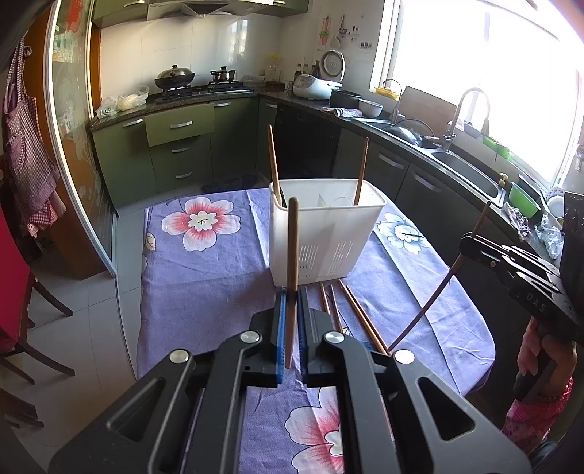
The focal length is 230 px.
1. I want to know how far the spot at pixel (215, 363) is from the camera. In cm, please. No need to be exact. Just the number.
6
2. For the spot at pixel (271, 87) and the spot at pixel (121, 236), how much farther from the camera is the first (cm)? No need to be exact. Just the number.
42
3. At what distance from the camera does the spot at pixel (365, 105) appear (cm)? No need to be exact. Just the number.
108
